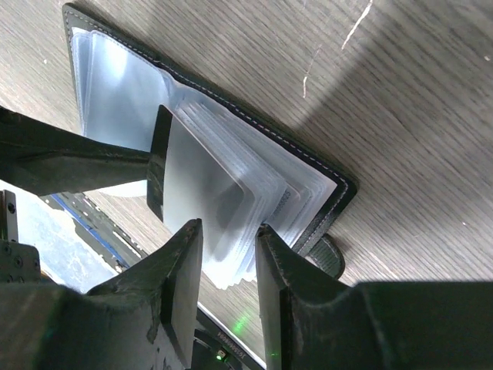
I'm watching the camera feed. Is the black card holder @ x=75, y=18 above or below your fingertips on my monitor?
above
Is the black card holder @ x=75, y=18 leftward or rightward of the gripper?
left
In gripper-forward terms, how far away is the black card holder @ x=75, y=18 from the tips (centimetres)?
8.4 cm
